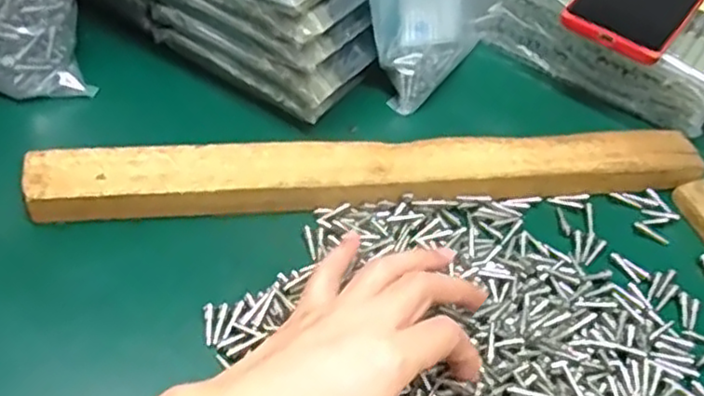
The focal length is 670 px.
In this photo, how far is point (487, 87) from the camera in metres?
0.582

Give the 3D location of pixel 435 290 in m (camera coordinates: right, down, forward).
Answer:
(0.041, 0.046, 0.336)

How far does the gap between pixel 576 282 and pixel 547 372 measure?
7.8 cm

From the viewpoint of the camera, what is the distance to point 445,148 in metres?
0.459

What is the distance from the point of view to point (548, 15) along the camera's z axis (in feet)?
1.725

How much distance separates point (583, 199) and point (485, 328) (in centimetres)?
15.3

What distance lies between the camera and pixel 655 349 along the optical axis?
0.400 m

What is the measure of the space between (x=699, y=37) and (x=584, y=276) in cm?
21.5

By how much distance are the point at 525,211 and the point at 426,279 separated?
0.500 ft

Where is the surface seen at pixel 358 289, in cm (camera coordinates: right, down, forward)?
(0.3, 4.5, 33.3)

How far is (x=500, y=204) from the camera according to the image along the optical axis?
0.459 metres

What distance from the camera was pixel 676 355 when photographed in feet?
1.310

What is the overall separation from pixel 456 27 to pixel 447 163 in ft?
0.495

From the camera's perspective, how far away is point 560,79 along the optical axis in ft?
1.861

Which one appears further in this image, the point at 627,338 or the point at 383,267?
the point at 627,338

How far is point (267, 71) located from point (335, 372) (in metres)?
0.250

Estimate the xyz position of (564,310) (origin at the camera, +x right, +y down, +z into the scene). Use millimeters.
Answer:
(126, 67, 400)

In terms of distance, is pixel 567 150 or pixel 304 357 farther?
pixel 567 150

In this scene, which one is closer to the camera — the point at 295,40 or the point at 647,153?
the point at 295,40

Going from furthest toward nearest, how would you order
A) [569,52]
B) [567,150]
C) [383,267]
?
1. [569,52]
2. [567,150]
3. [383,267]

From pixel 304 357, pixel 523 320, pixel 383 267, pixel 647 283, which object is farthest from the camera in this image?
pixel 647 283

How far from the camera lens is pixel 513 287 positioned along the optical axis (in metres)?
0.411

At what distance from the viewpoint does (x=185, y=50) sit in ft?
1.706
